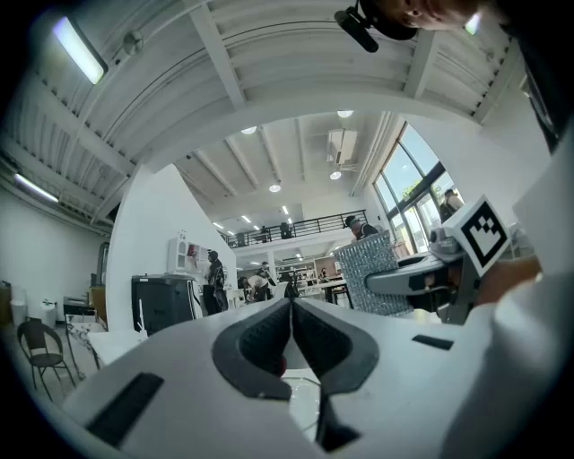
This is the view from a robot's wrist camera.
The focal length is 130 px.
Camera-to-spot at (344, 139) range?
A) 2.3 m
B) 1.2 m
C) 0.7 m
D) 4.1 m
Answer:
D)
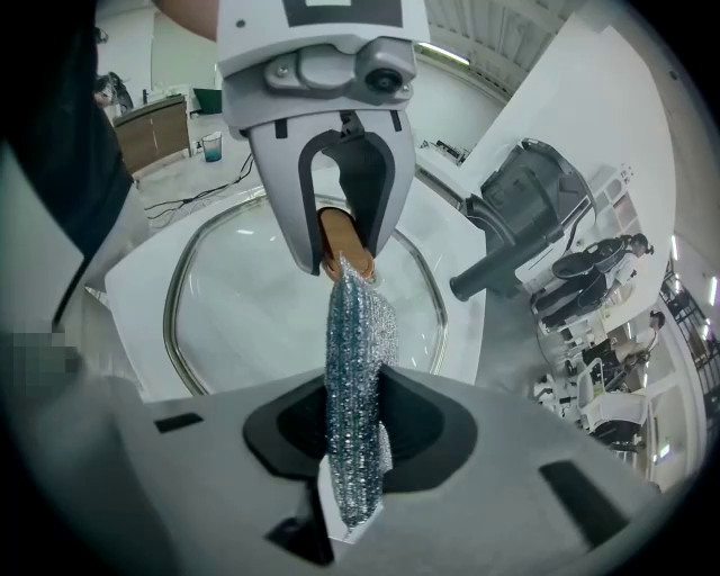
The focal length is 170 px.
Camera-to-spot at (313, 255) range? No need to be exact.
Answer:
0.1 m.
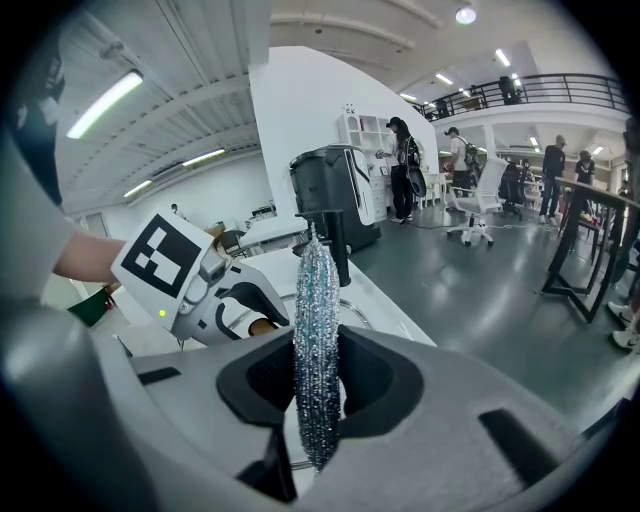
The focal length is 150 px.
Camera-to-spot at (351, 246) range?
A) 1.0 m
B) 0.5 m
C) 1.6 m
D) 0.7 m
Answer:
C)
